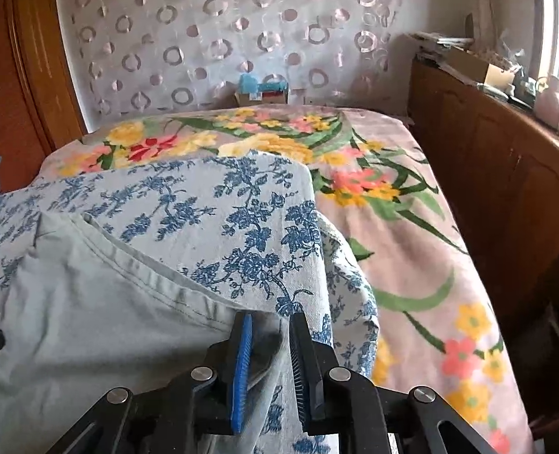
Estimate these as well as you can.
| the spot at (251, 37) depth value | 144 centimeters |
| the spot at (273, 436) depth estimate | 11 centimeters |
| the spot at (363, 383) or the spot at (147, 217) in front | the spot at (363, 383) |
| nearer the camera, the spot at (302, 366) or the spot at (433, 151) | the spot at (302, 366) |
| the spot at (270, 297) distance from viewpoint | 16 centimeters |
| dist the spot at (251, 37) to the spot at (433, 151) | 126 centimeters |
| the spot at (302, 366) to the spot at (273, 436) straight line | 6 centimeters |
